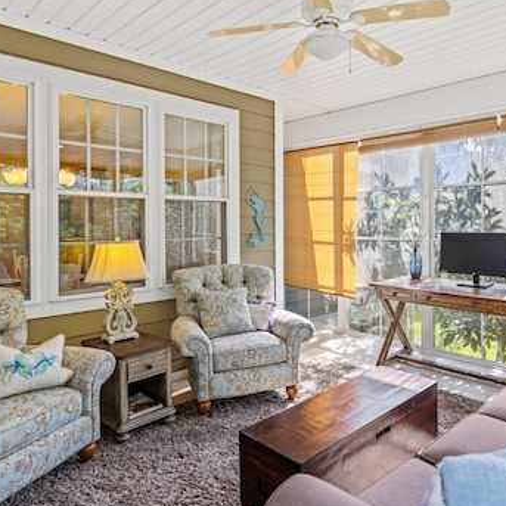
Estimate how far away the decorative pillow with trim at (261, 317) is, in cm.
357.8
